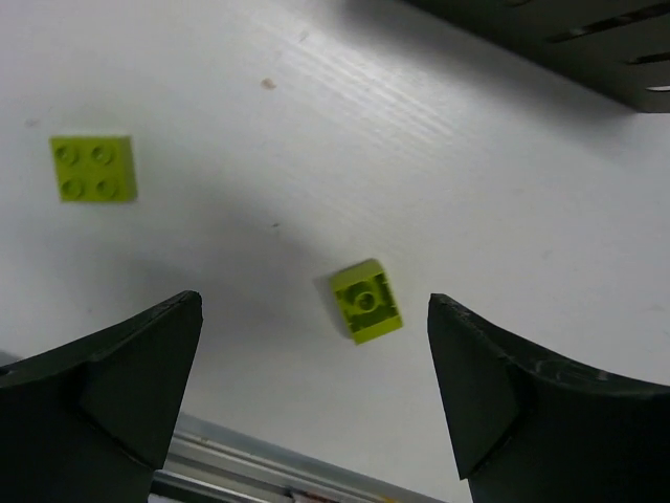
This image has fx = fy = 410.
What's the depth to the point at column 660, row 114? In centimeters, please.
24.5 centimeters

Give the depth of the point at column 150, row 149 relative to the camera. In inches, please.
8.6 inches

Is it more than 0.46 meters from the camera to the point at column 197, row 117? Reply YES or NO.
NO

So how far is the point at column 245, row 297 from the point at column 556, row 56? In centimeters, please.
21.2 centimeters

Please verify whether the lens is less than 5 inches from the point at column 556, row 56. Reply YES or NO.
NO

